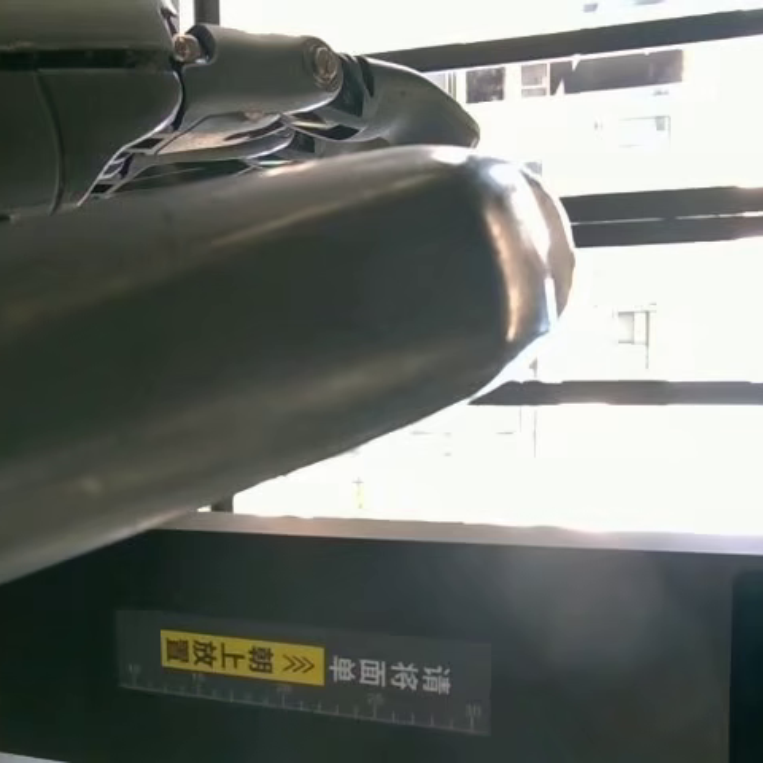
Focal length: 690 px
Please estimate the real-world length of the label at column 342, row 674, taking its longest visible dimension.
About 20.4 centimetres, I think.
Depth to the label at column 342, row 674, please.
35.8 centimetres, roughly.
